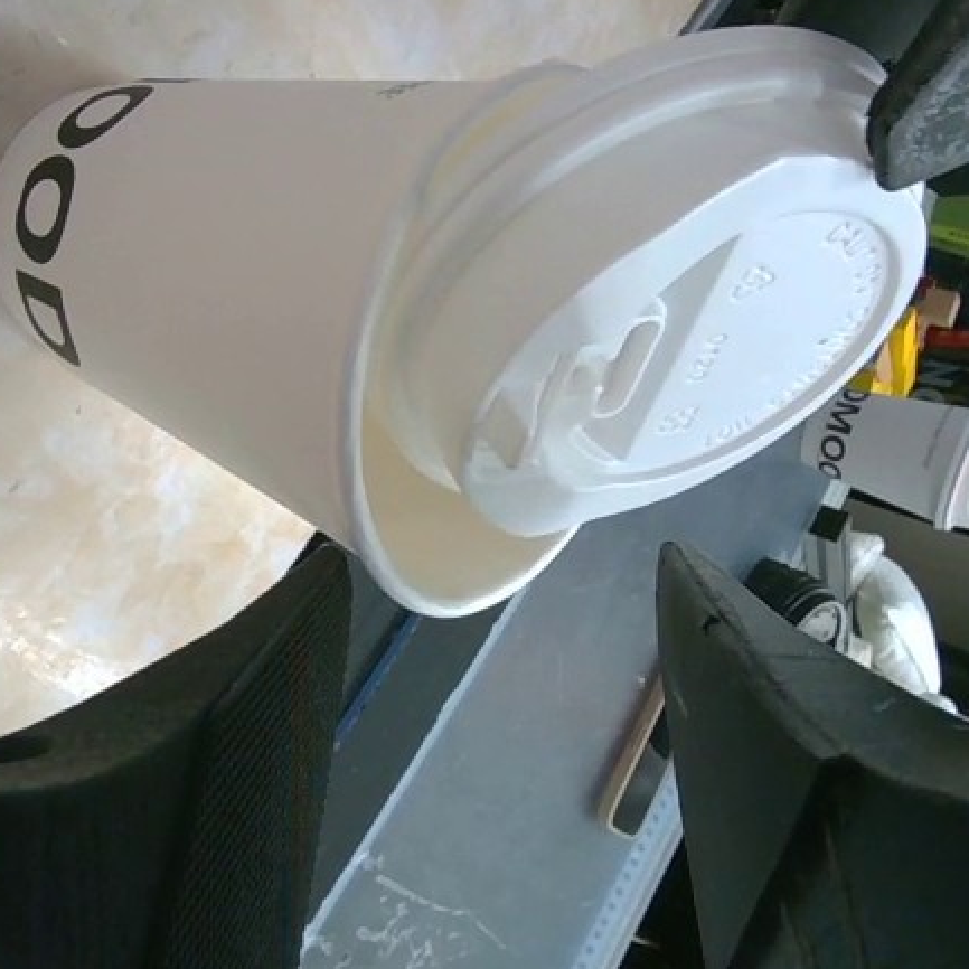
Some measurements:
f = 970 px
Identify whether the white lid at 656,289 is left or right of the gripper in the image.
right
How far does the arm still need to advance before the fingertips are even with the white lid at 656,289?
0.009 m
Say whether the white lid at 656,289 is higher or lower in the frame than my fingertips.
higher
